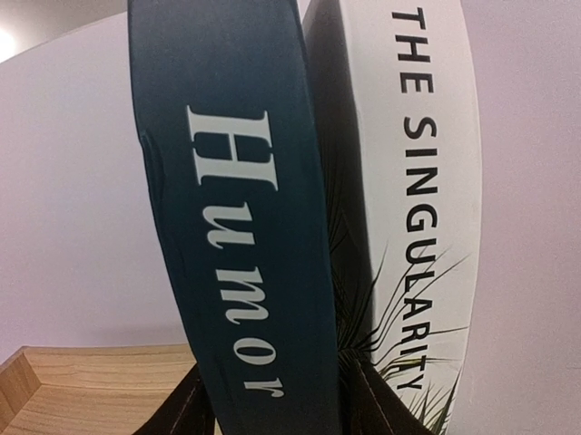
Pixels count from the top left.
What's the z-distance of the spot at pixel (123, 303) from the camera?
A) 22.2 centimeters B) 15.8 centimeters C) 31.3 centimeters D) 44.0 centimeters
D) 44.0 centimeters
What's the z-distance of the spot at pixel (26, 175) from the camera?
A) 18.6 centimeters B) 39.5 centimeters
B) 39.5 centimeters
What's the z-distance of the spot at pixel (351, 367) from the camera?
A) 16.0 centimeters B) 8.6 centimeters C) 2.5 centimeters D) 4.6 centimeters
B) 8.6 centimeters
